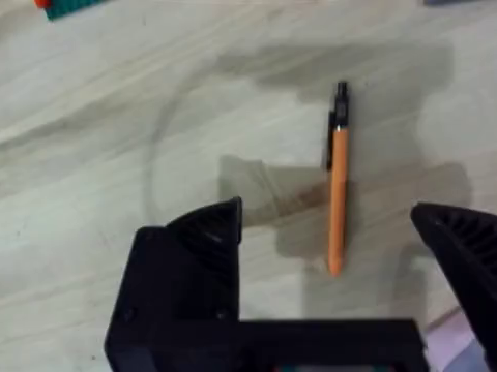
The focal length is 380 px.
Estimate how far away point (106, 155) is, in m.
0.322
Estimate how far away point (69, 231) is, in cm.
33.9
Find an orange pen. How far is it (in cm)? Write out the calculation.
Pixel: (339, 122)
Edge pixels: (335, 276), (339, 83)
Size in pixels = sqrt((339 - 335)^2 + (276 - 83)^2) = 193 px
True size ≈ 15.0 cm
Distance = focal length * true size / size in pixels = 380 * 15.0 / 193 = 29.5 cm
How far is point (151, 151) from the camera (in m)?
0.316
